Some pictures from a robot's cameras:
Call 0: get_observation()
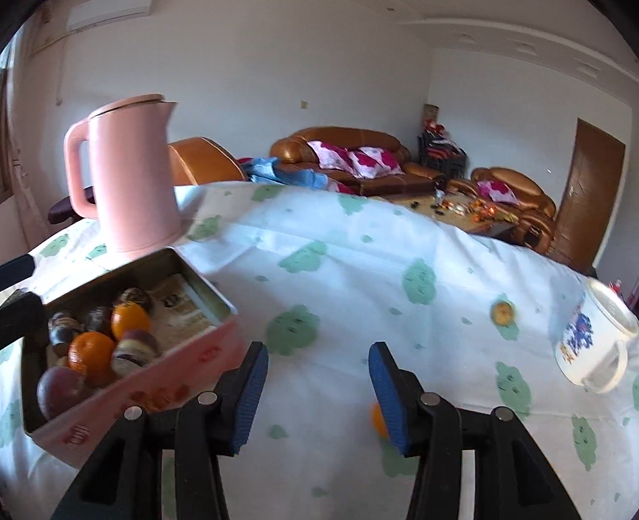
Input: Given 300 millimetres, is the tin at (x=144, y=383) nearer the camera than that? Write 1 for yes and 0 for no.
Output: 1
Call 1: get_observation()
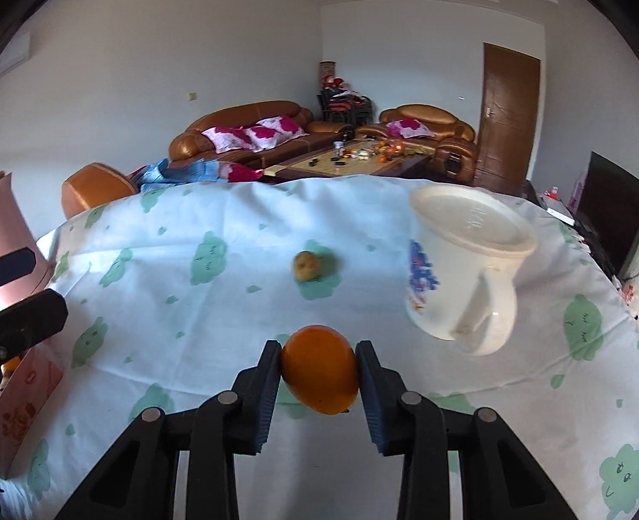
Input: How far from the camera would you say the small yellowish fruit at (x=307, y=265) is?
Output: 237 millimetres
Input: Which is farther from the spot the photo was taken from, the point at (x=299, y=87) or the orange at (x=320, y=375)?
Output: the point at (x=299, y=87)
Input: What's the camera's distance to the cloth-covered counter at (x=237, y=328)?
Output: 199 millimetres
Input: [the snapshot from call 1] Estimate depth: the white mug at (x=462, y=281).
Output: 143 millimetres
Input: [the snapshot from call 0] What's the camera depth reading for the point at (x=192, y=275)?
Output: 228 millimetres
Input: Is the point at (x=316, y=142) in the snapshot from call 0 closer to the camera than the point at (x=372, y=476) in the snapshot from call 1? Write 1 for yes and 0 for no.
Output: 0
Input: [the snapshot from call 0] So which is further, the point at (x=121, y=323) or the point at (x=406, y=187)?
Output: the point at (x=406, y=187)
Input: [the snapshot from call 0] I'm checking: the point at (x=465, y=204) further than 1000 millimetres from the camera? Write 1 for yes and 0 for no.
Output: 1
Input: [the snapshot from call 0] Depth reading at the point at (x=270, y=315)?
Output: 239 millimetres
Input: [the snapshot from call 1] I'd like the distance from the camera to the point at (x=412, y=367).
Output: 166 millimetres
